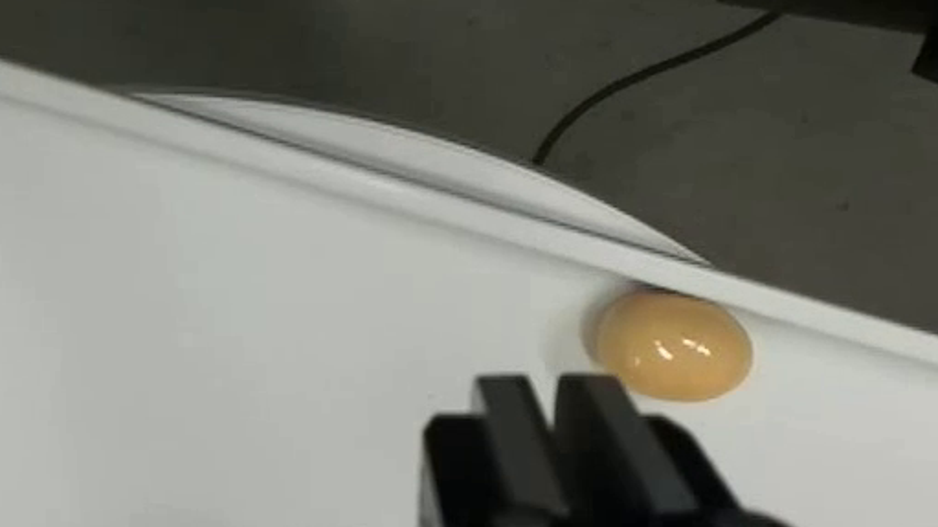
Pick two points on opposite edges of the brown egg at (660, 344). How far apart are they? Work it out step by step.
True size ≈ 6.4 cm
Opposite edges: (596, 334), (751, 360)
Size in pixels = √((751 − 596)² + (360 − 334)²) = 157 px
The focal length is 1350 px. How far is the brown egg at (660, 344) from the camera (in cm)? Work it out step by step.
Depth = focal length × true size / size in pixels = 1350 × 6.4 / 157 = 55.0 cm
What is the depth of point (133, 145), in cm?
55.9
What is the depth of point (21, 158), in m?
0.56
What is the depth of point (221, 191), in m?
0.57
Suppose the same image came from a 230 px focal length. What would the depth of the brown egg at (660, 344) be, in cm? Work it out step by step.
Depth = focal length × true size / size in pixels = 230 × 6.4 / 157 = 9.4 cm
